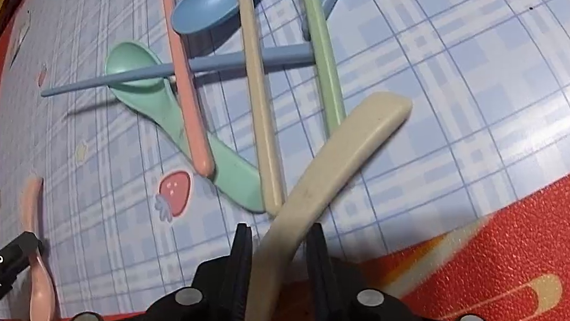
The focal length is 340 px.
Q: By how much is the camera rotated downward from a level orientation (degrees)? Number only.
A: 60
